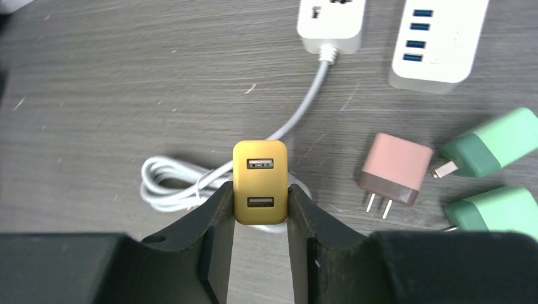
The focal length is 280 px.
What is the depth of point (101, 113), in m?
0.321
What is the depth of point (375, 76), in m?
0.226
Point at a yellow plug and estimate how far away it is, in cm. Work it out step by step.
Pixel: (260, 155)
Edges: (259, 140), (261, 223)
Size in pixels = sqrt((261 - 259)**2 + (223 - 140)**2) = 83 px
Real size ~ 4.0 cm
Depth = focal length * real size / size in pixels = 280 * 4.0 / 83 = 13.5 cm
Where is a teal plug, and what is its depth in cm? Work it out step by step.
Pixel: (495, 144)
Edges: (476, 127), (496, 170)
Size in pixels = sqrt((496 - 476)**2 + (170 - 127)**2) = 47 px
Real size ~ 2.8 cm
Depth = focal length * real size / size in pixels = 280 * 2.8 / 47 = 16.7 cm
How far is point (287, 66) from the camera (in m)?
0.250
